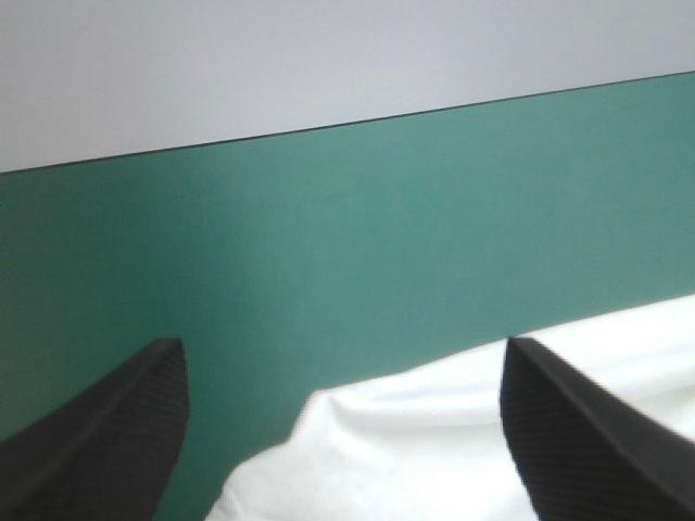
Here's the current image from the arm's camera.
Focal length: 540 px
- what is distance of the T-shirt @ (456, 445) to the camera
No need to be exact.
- 0.24 m.
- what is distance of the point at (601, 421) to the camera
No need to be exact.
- 0.08 m.
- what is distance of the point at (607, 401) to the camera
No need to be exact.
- 0.09 m.
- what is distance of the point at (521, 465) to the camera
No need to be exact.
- 0.11 m.
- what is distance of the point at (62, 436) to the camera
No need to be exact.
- 0.08 m.
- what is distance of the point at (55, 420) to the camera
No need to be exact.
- 0.08 m.
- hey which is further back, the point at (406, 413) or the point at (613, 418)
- The point at (406, 413).
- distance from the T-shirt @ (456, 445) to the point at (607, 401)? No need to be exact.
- 0.17 m.
